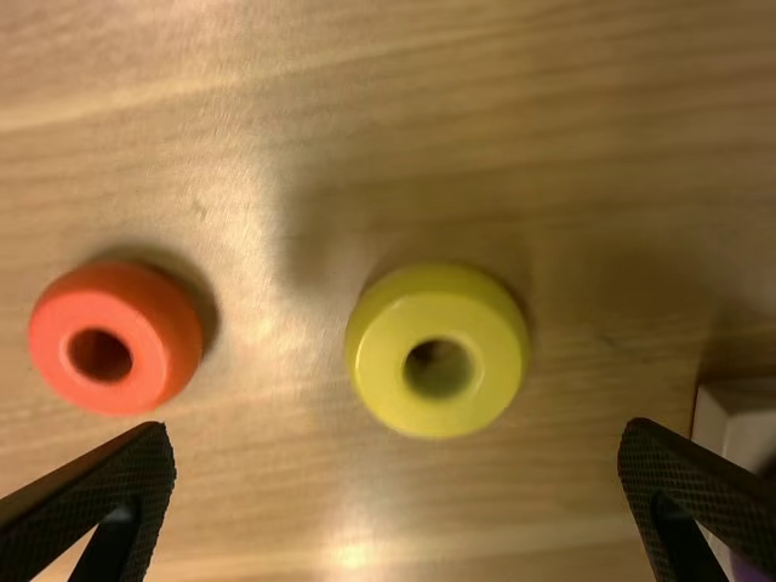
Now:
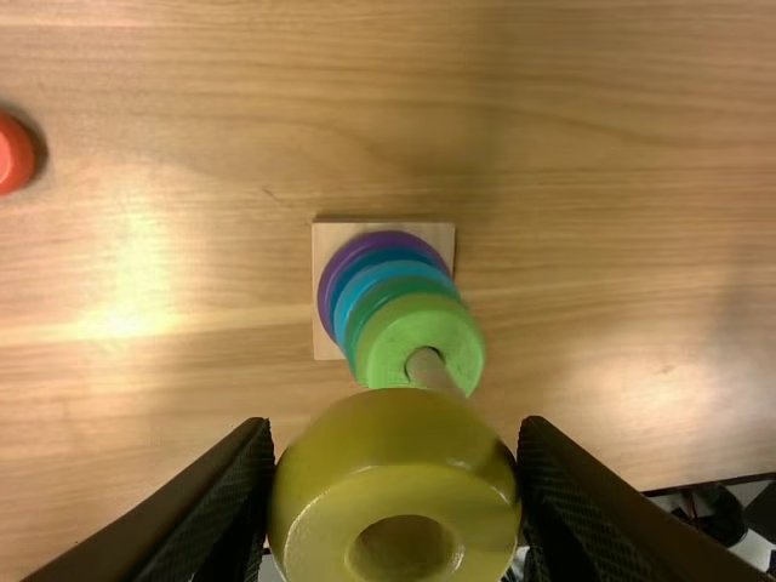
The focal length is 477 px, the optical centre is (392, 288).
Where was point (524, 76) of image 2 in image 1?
out of view
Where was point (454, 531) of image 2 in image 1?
moved
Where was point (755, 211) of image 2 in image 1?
out of view
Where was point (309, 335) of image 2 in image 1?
hidden
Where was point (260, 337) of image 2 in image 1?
[567, 563]
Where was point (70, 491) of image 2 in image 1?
out of view
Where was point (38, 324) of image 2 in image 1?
[228, 555]
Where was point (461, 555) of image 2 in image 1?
moved
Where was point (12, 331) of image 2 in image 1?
[195, 564]
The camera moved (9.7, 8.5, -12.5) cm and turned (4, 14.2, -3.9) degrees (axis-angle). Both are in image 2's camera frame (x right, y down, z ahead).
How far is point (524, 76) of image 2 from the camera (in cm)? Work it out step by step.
In image 1: out of view, so can't triangulate
Estimated depth: about 28.1 cm
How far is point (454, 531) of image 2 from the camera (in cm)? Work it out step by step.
In image 1: it moved, so can't triangulate
Estimated depth: about 8.4 cm
